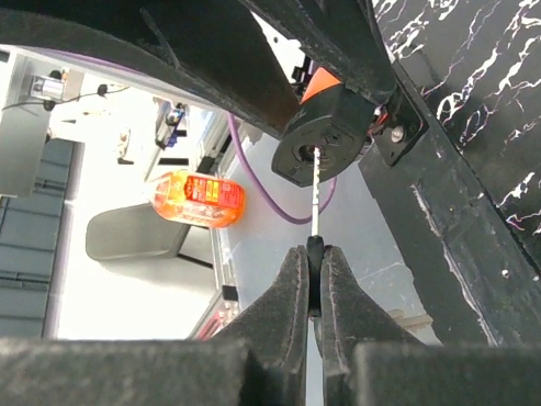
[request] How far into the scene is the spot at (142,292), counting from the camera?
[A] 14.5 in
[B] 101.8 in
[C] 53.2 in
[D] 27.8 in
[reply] [B] 101.8 in
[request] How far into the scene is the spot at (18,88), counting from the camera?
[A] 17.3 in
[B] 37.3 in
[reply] [B] 37.3 in
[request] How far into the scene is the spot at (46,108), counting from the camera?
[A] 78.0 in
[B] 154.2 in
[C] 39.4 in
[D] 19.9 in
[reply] [C] 39.4 in
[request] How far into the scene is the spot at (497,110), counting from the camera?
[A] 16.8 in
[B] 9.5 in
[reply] [A] 16.8 in
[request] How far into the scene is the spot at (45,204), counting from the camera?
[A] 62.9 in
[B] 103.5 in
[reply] [B] 103.5 in
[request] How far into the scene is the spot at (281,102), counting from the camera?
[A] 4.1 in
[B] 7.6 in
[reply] [B] 7.6 in
